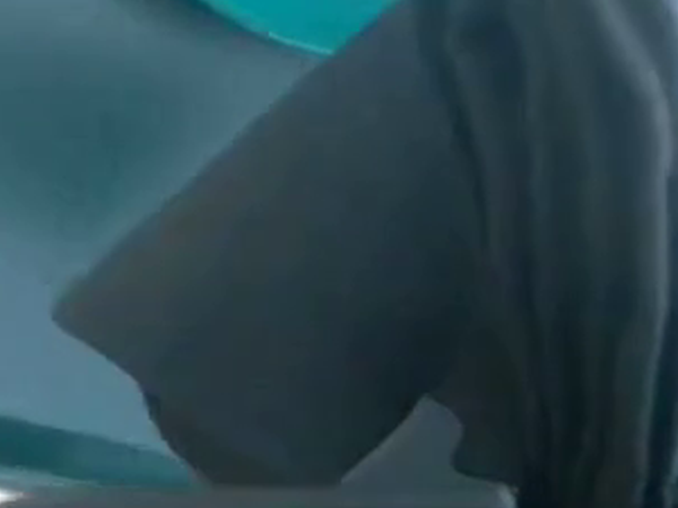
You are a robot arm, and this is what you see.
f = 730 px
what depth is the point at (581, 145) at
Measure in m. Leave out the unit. 0.074
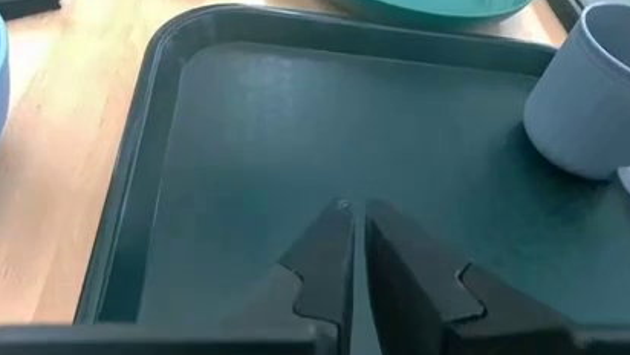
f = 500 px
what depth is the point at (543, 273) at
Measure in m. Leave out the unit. 0.280
